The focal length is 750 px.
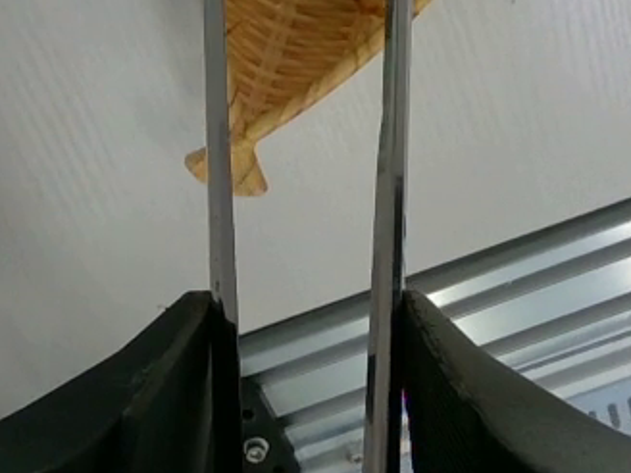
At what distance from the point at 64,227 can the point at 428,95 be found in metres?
0.175

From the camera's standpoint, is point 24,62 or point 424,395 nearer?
point 424,395

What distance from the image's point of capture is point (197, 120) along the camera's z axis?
1.065 ft

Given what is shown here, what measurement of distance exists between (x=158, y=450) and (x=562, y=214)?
29.6cm

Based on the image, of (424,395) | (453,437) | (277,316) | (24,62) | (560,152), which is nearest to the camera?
(453,437)

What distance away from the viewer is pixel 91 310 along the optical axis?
0.365 meters

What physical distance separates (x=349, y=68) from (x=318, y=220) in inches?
3.63

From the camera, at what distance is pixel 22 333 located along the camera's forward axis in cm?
36.9

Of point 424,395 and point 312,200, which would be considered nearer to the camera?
point 424,395

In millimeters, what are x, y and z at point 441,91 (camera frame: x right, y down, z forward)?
(55, -63, 326)

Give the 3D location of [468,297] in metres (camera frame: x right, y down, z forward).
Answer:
(0.075, 0.030, 0.373)

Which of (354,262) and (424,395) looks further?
(354,262)

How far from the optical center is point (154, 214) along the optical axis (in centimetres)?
34.4

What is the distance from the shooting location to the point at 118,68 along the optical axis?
1.024ft

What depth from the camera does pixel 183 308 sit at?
13.2cm

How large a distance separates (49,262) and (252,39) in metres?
0.151

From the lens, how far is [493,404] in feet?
0.294

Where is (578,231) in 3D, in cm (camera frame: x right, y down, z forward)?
(12.6, -0.3, 36.3)

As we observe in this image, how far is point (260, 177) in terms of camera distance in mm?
284

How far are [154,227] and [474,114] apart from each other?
6.05 inches

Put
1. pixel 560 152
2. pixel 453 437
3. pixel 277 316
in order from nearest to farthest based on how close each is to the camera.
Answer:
pixel 453 437, pixel 560 152, pixel 277 316

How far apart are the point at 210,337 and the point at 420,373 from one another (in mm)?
41

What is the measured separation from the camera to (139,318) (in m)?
0.369
